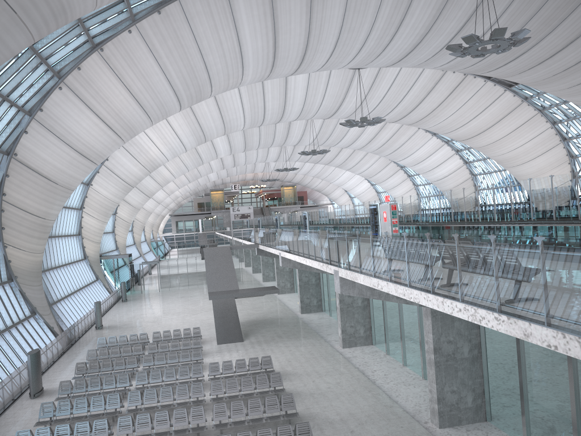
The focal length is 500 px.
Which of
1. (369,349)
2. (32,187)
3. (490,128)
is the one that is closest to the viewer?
(369,349)

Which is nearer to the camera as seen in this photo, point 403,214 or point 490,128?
point 403,214

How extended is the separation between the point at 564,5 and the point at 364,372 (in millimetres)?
24417

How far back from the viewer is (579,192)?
13.5 metres

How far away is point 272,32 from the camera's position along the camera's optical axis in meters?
27.7

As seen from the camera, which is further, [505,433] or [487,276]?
[505,433]

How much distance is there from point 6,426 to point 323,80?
36.2 meters

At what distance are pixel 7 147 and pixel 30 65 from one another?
5190 mm

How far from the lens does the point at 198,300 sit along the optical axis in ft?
145

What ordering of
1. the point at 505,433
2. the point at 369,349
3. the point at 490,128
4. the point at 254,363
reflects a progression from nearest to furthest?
the point at 505,433
the point at 254,363
the point at 369,349
the point at 490,128

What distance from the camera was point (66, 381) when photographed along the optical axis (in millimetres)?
19375

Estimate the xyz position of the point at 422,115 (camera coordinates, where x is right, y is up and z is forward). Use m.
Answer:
(13.62, 10.57, 51.93)

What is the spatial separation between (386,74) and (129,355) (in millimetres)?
33217

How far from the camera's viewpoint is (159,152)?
151 ft

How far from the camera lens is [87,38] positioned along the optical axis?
2233 centimetres

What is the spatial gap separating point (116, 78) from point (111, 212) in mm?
24457

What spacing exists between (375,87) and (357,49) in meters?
15.6

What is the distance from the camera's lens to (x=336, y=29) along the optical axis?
2899 centimetres

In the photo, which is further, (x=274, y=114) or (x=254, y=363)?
(x=274, y=114)

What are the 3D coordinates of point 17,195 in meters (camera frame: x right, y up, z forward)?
(-14.30, 1.17, 26.34)

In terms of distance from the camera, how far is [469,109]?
5003cm

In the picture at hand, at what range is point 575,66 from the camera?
113ft

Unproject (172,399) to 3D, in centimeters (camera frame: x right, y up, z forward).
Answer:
(-411, -635, 1757)
